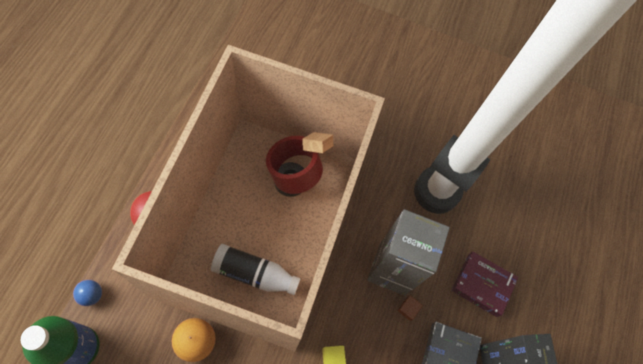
[request] So how far is the bottle located at column 59, row 342 from the box located at column 484, row 284?
Options: 15 centimeters | 31 centimeters | 67 centimeters
[reply] 67 centimeters
[request] Estimate the distance from the camera to the box located at column 484, row 284.
Options: 164 centimeters | 90 centimeters
[reply] 90 centimeters
[request] Estimate, in the real 3D scene, the distance from pixel column 290, row 318 to pixel column 425, row 265.
Options: 27 centimeters | 14 centimeters | 4 centimeters | 7 centimeters
[reply] 27 centimeters
[request] Estimate how far from the lens the bottle located at column 59, row 342 is.
Options: 196 centimeters | 71 centimeters | 118 centimeters | 43 centimeters
[reply] 71 centimeters
[request] How far off is pixel column 290, row 318 from whoever took this picture?
Options: 88 centimeters | 129 centimeters
[reply] 88 centimeters
[request] Which is at a greater distance from the camera, pixel column 566, row 192 or pixel column 617, row 48?
Options: pixel column 566, row 192 | pixel column 617, row 48
[reply] pixel column 617, row 48
